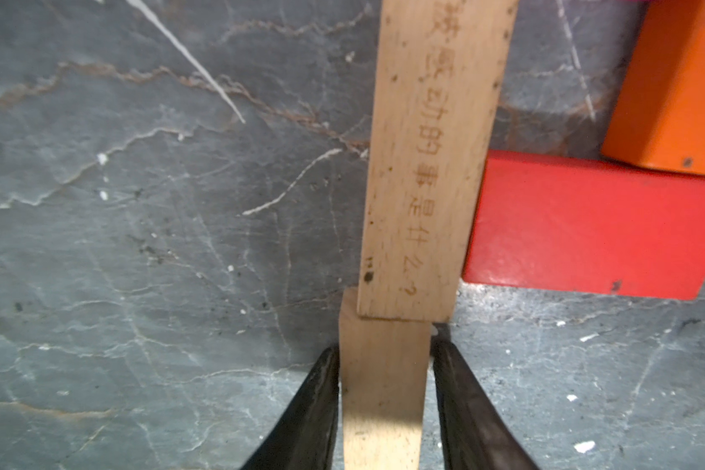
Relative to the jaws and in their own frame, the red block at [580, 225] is 0.044 m to the right, 0.055 m up and 0.007 m back.
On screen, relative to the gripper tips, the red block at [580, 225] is higher.
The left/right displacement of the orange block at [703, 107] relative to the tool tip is 0.064 m to the right.
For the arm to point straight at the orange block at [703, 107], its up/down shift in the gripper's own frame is 0.079 m up.
